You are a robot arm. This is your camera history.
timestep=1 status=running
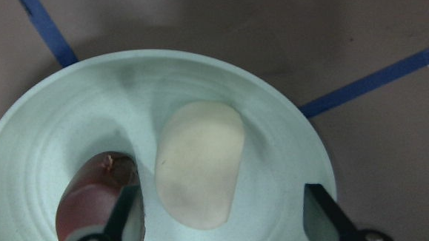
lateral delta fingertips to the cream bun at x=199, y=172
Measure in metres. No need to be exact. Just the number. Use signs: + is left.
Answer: 0.01
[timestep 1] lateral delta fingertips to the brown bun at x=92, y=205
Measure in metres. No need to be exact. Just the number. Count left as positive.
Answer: 0.06
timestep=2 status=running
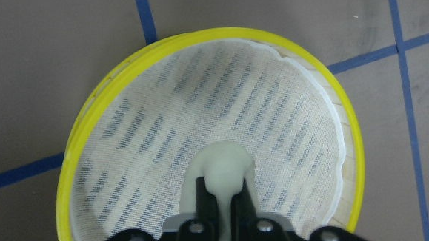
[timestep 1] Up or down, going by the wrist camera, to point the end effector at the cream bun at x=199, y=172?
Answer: up
